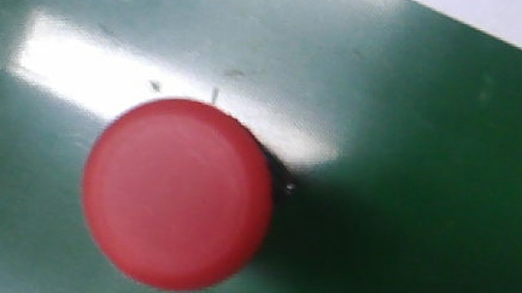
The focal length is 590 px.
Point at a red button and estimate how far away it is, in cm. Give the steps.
Location: (177, 199)
Edges: (177, 99), (177, 289)
Size in the image = 289 - 99 = 190 px
Actual size ≈ 3.3 cm
Distance from the camera = focal length * actual size / size in the image = 590 * 3.3 / 190 = 10.2 cm
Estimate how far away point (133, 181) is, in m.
0.102
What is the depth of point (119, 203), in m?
0.102
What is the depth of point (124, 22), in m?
0.188
